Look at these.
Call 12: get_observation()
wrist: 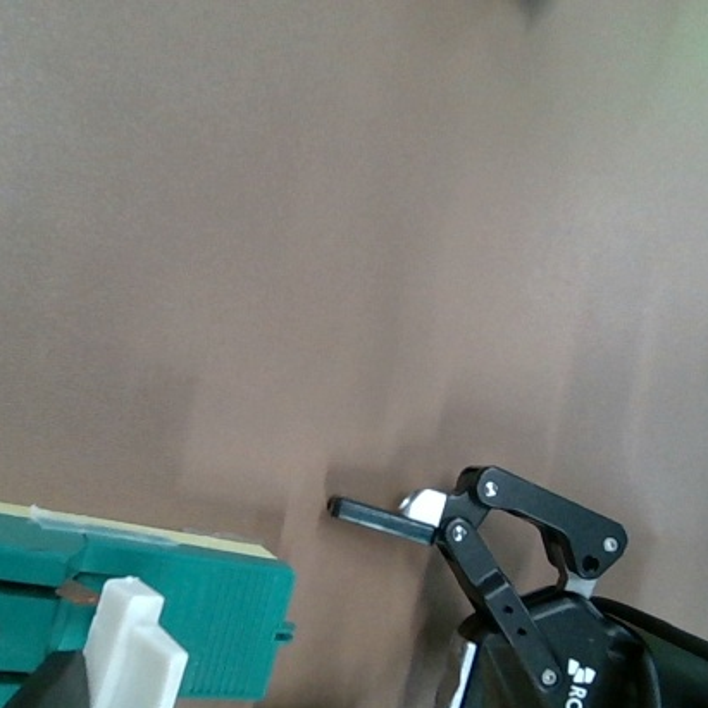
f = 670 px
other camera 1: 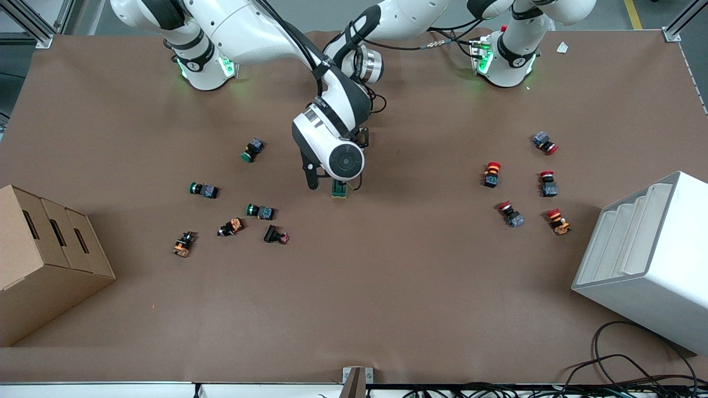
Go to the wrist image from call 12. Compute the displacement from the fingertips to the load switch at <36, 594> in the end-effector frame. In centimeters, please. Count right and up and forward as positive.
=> [-6.2, +1.6, +0.2]
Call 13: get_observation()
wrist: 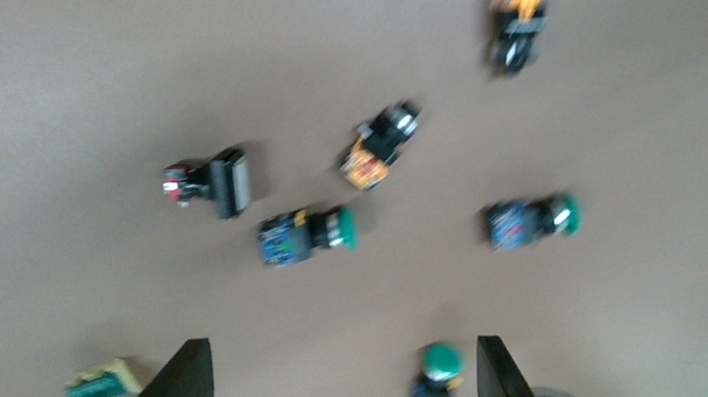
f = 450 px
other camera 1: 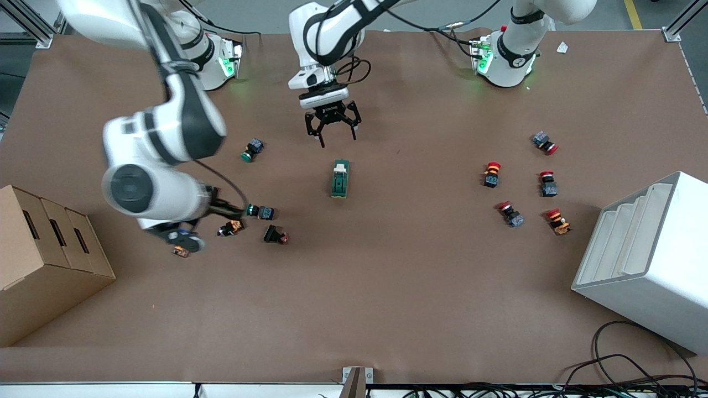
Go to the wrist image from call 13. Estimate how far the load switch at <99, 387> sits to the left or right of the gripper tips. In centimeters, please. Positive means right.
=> -23.3
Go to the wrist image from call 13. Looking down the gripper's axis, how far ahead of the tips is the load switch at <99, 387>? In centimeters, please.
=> 22.0
